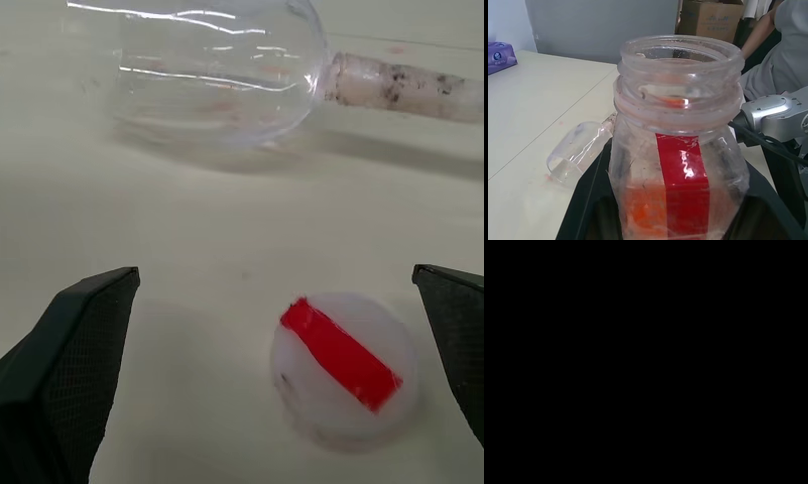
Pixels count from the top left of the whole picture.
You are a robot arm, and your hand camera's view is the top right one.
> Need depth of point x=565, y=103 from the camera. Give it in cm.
Approximately 44 cm.
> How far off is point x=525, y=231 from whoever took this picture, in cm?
Approximately 21 cm.
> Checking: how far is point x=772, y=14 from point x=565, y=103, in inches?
Approximately 38 in.
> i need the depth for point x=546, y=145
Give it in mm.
Approximately 327 mm.
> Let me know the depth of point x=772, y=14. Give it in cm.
Approximately 88 cm.
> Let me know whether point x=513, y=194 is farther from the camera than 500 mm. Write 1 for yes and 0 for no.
0
